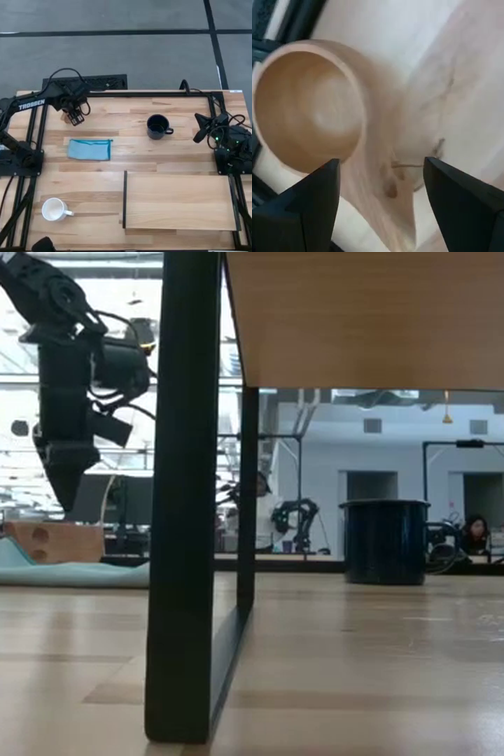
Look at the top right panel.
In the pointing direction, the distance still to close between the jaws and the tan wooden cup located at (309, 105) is 101 millimetres.
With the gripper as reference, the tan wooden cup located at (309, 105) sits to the left.
